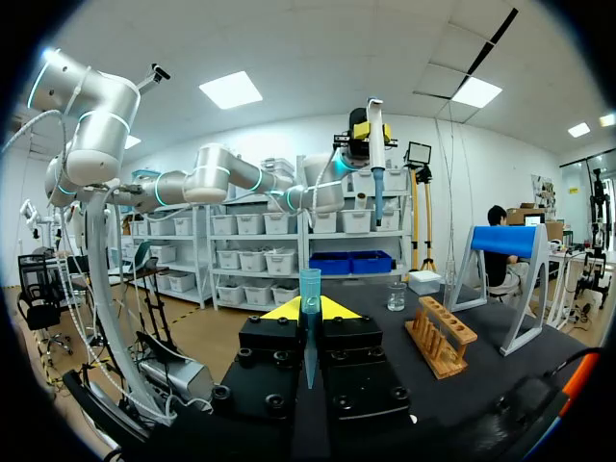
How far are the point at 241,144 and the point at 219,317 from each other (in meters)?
2.430

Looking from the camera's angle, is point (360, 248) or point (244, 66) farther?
point (360, 248)

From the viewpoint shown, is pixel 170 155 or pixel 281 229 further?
pixel 170 155

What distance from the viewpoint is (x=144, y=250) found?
1.183m

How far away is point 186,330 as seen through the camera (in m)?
1.611

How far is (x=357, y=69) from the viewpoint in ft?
5.425

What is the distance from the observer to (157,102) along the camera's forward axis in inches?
66.47

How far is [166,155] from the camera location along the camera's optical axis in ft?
9.943

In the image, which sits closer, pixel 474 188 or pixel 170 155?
pixel 474 188

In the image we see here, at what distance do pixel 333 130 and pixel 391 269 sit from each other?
196.5 cm

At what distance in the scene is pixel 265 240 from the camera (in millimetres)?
2634

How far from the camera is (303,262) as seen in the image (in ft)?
6.884

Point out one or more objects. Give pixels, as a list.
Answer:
- rack [442, 332]

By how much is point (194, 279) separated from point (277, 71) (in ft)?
10.057

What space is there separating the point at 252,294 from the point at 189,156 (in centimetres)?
258.2

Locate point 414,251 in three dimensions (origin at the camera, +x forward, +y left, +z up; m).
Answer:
(1.840, -1.024, -0.270)

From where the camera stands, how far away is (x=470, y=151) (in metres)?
2.317

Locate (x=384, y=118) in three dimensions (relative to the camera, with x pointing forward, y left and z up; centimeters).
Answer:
(252.5, -104.9, 153.1)
